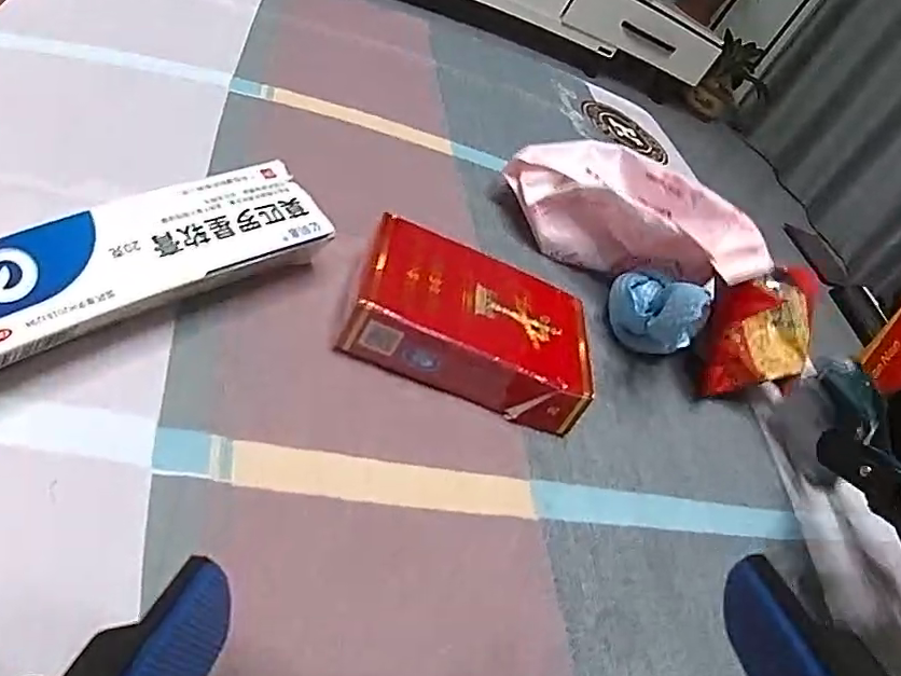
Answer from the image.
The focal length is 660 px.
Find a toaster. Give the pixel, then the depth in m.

The camera can't see the toaster from here.

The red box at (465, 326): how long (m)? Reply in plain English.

close to 0.090 metres

